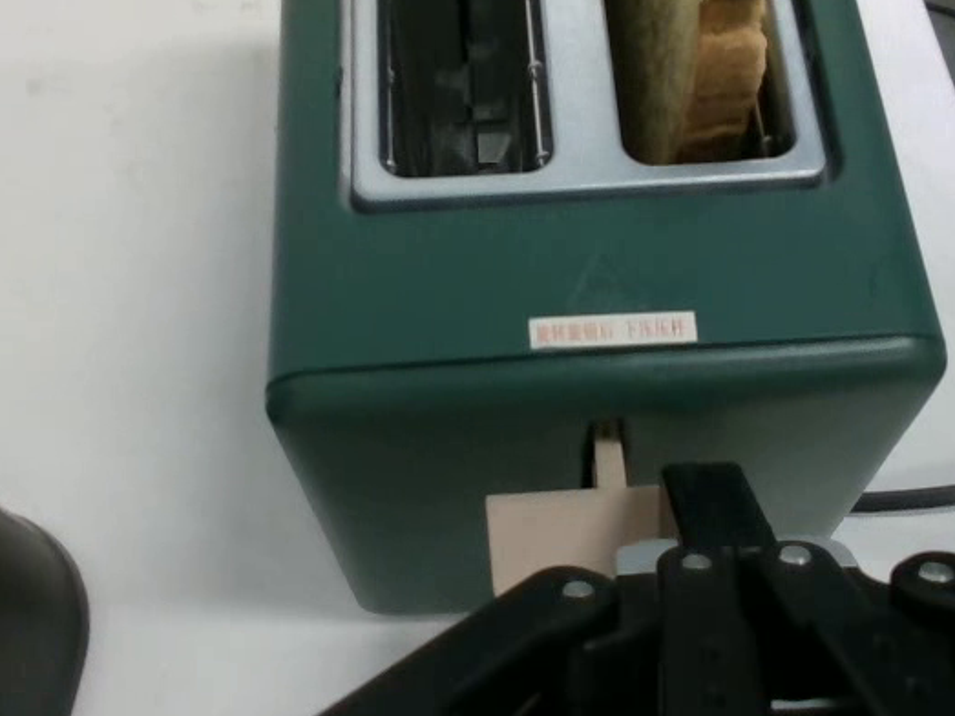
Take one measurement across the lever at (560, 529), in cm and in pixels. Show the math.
True size ≈ 3.0 cm
Opposite edges: (492, 572), (632, 486)
Size in the image = √((632 - 492)² + (572 - 486)²) = 164 px
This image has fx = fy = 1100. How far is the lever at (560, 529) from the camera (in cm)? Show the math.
Distance from the camera = focal length · true size / size in the image = 1100 · 3.0 / 164 = 20.1 cm
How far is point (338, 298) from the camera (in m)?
0.19
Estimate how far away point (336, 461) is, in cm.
20.9
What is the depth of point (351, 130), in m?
0.21
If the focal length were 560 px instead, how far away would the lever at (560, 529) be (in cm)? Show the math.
Distance from the camera = focal length · true size / size in the image = 560 · 3.0 / 164 = 10.2 cm
